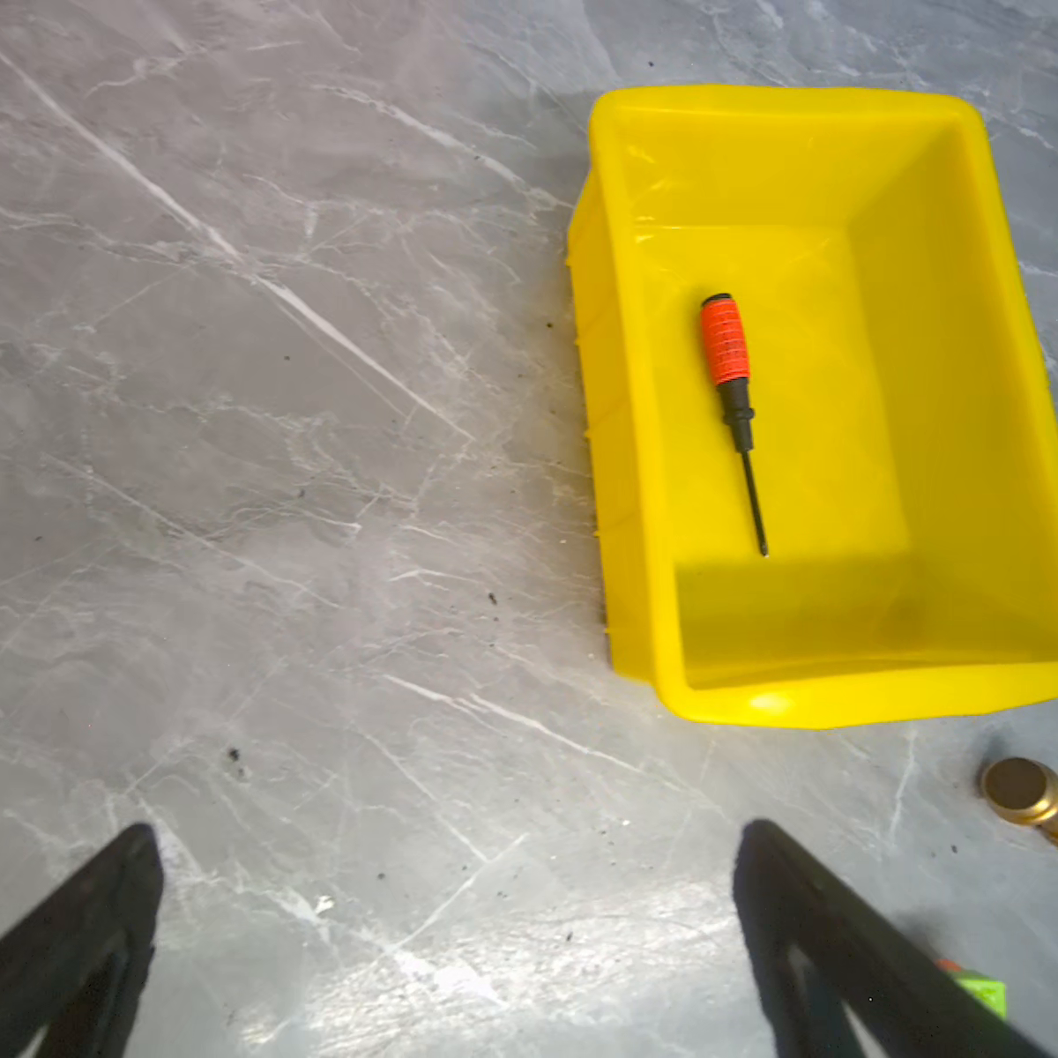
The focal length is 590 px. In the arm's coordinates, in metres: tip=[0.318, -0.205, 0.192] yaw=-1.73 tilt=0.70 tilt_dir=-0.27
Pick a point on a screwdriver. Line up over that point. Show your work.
Screwdriver: pixel (724, 332)
Spot straight below the gripper: (416, 737)
Gap right in the image: about 0.153 m
Gap up in the image: about 0.183 m
Image right, in the arm's axes = (cos(yaw), sin(yaw)) = (cos(-1.73), sin(-1.73)) = (-0.159, -0.987)
Image up, in the arm's axes = (-sin(yaw), cos(yaw)) = (0.987, -0.159)
Move = gap right * image right + gap up * image up = 0.153 * (-0.159, -0.987) + 0.183 * (0.987, -0.159) = (0.156, -0.180) m
New position = tip + move = (0.318, -0.205) + (0.156, -0.180) = (0.474, -0.385) m
Length of the move = sqrt(0.156^2 + (-0.180)^2) = 0.238 m
Lined up to begin with (within 0.02 m)? 0.238 >= 0.02, so no
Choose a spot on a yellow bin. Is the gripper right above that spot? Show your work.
Yellow bin: pixel (806, 200)
Spot straight below the gripper: (416, 737)
Gap right in the image: about 0.201 m
Gap up in the image: about 0.252 m
Image right, in the arm's axes = (cos(yaw), sin(yaw)) = (cos(-1.73), sin(-1.73)) = (-0.159, -0.987)
Image up, in the arm's axes = (-sin(yaw), cos(yaw)) = (0.987, -0.159)
Move = gap right * image right + gap up * image up = 0.201 * (-0.159, -0.987) + 0.252 * (0.987, -0.159) = (0.217, -0.238) m
New position = tip + move = (0.318, -0.205) + (0.217, -0.238) = (0.535, -0.443) m
Length of the move = sqrt(0.217^2 + (-0.238)^2) = 0.322 m
Lined up (within 0.02 m)? 0.322 >= 0.02, so no
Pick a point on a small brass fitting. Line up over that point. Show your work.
Small brass fitting: pixel (1024, 791)
Spot straight below the gripper: (416, 737)
Gap right in the image: about 0.273 m
Gap up in the image: about -0.023 m
Image right, in the arm's axes = (cos(yaw), sin(yaw)) = (cos(-1.73), sin(-1.73)) = (-0.159, -0.987)
Image up, in the arm's axes = (-sin(yaw), cos(yaw)) = (0.987, -0.159)
Move = gap right * image right + gap up * image up = 0.273 * (-0.159, -0.987) + (-0.023) * (0.987, -0.159) = (-0.066, -0.266) m
New position = tip + move = (0.318, -0.205) + (-0.066, -0.266) = (0.252, -0.471) m
Length of the move = sqrt((-0.066)^2 + (-0.266)^2) = 0.274 m
Lined up to begin with (within 0.02 m)? 0.274 >= 0.02, so no
